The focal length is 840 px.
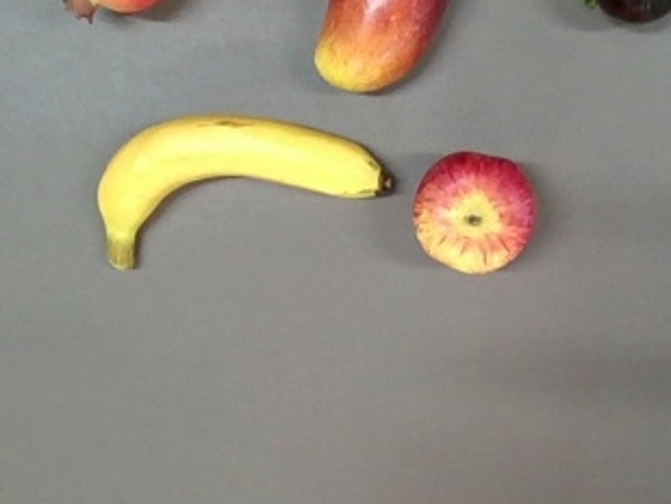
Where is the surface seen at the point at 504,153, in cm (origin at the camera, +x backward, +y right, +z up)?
(-54.9, 11.1, 6.4)

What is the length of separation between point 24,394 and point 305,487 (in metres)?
0.209

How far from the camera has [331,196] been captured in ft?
1.865

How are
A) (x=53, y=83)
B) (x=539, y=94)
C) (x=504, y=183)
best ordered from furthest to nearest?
(x=53, y=83), (x=539, y=94), (x=504, y=183)

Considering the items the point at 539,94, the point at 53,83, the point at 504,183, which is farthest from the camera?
the point at 53,83

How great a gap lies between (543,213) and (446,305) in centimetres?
8.9

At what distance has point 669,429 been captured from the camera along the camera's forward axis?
1.830 ft

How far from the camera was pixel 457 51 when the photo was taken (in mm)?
545

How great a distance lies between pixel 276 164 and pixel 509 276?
0.553 ft

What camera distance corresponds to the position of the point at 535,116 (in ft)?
1.784

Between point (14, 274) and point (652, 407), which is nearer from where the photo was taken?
point (652, 407)

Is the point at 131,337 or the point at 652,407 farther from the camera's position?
the point at 131,337

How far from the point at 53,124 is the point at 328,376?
0.803ft

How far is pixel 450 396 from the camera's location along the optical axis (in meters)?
0.576

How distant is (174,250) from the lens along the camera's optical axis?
58.8 centimetres

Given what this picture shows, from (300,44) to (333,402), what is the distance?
239 millimetres

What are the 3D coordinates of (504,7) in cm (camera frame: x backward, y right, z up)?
(-53.8, 10.7, 15.2)

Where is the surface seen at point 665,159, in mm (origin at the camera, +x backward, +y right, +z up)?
(-535, 214, 60)

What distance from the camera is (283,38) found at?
560mm

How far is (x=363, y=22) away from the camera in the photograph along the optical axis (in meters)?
0.499

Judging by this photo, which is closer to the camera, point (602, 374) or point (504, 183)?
point (504, 183)

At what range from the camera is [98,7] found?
57.3 centimetres

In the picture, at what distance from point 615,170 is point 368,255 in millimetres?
172
